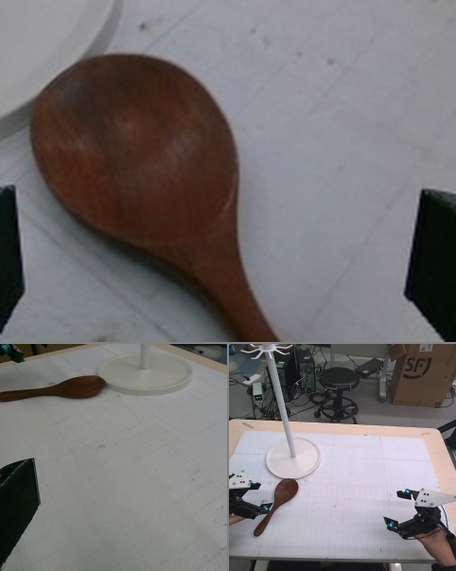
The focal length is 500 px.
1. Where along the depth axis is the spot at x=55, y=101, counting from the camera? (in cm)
~19.2cm
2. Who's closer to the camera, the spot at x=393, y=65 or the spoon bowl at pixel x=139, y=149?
the spoon bowl at pixel x=139, y=149
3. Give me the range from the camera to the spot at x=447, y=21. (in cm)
~25.9cm
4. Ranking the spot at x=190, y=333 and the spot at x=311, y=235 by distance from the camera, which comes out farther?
the spot at x=311, y=235
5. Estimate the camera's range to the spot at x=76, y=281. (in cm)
~16.8cm
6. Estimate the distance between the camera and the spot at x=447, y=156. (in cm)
~21.5cm
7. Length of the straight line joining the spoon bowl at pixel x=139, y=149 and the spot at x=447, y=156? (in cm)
~12.6cm
